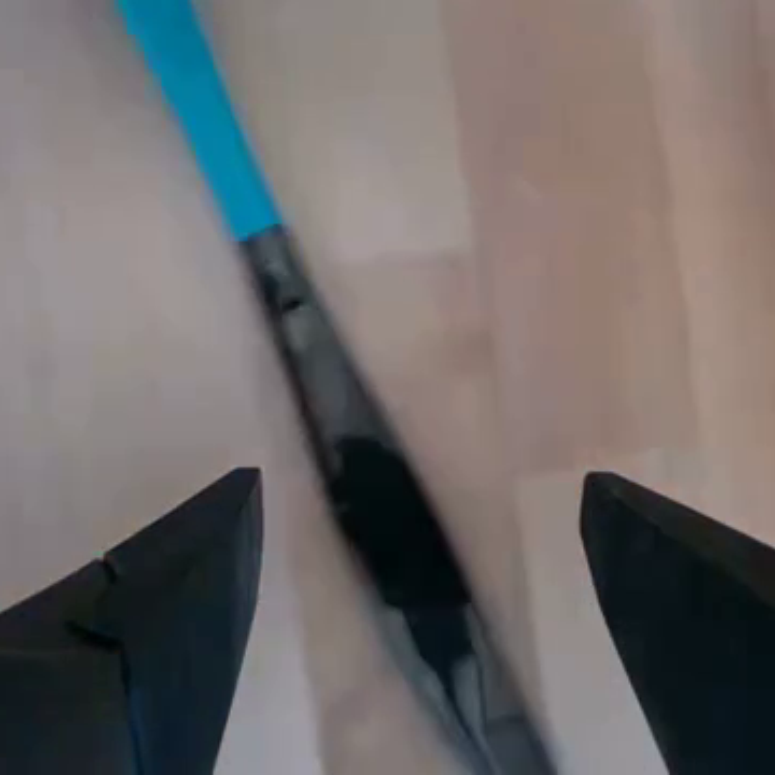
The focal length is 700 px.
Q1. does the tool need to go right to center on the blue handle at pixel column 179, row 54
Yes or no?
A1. no

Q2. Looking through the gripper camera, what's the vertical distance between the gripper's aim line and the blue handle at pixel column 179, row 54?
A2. Roughly 68 millimeters up.

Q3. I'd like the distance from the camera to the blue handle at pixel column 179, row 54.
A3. Estimated at 127 millimeters.

